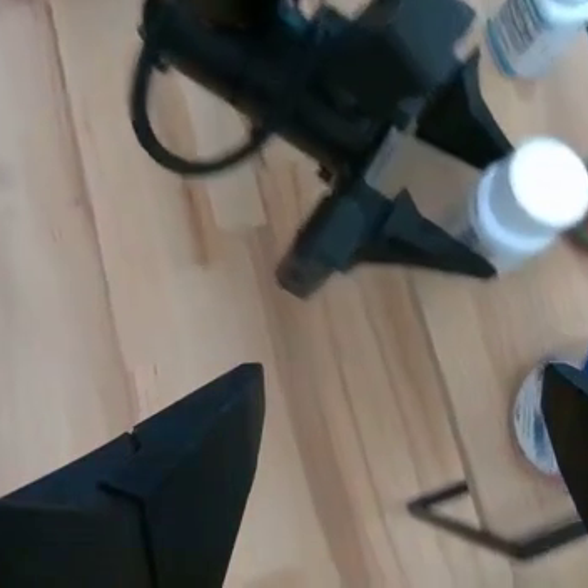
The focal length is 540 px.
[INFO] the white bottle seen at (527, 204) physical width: 1.8 inches
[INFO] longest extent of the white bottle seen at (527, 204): 2.6 inches
